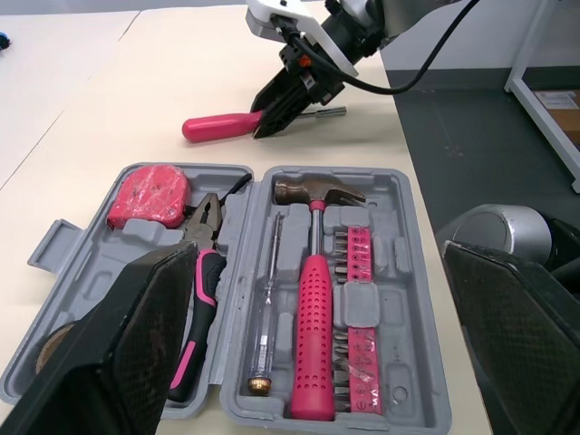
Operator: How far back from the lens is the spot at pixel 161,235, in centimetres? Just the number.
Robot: 26.9
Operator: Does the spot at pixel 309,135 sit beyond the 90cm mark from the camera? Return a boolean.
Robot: False
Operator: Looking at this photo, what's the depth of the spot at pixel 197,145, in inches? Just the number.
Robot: 14.5
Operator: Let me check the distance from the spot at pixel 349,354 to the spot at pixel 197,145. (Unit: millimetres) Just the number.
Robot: 261
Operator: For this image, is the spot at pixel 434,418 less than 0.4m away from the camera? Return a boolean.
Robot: True
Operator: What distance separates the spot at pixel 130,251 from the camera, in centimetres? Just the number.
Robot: 26.6
